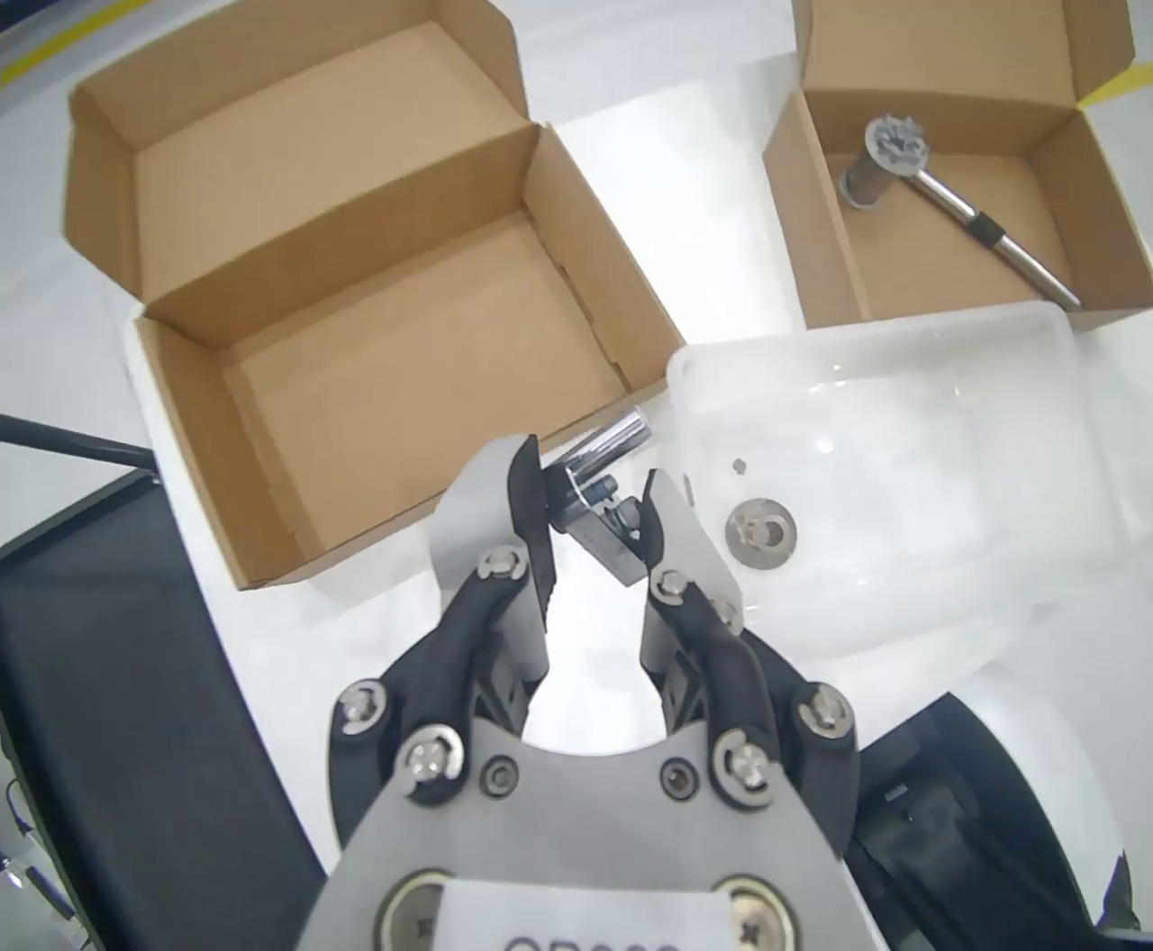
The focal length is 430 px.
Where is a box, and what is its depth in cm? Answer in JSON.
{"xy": [374, 272], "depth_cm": 35.3}
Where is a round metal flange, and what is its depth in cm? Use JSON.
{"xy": [758, 529], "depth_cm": 33.3}
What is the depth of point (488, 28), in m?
0.302
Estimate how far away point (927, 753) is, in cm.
60.1
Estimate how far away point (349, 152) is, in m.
0.310
